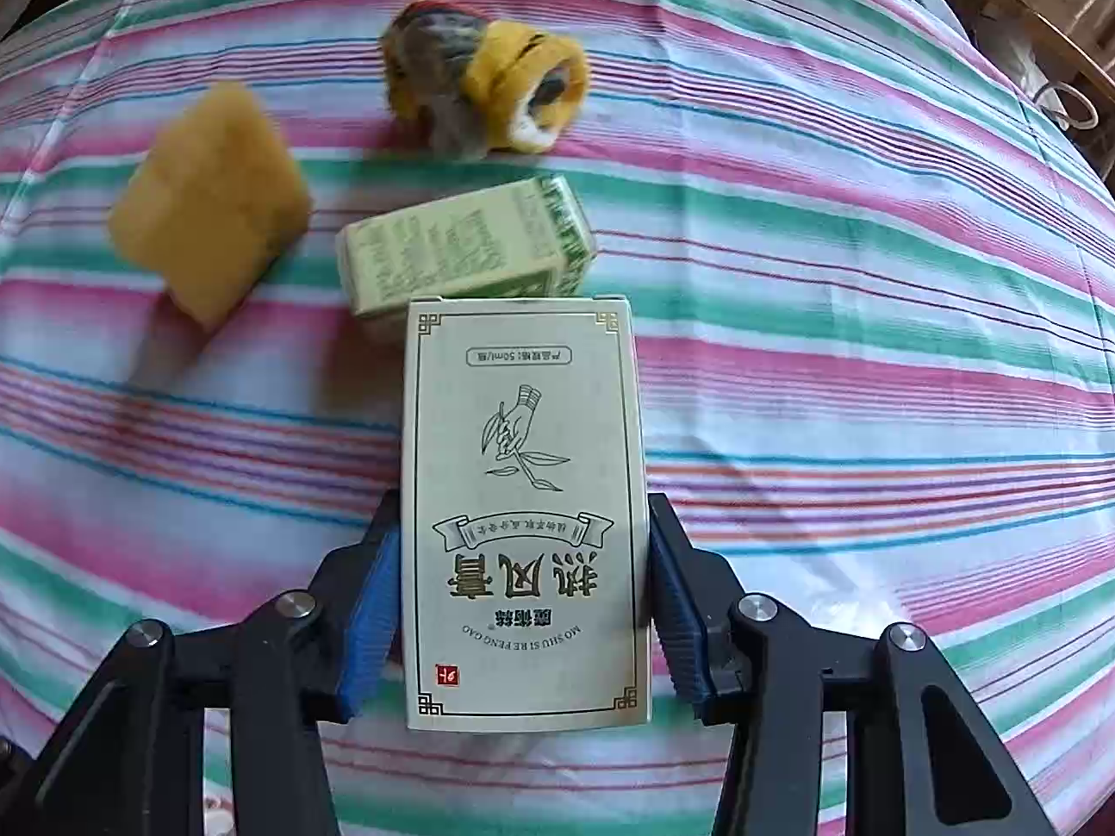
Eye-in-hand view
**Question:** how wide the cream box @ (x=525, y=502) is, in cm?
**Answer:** 5.3 cm

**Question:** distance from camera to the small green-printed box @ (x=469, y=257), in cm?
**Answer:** 14.6 cm

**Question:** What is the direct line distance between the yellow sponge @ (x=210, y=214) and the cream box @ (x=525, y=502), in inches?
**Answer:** 4.5 in

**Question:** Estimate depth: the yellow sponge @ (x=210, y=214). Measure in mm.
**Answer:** 127 mm

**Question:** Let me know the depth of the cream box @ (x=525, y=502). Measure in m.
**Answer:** 0.107 m

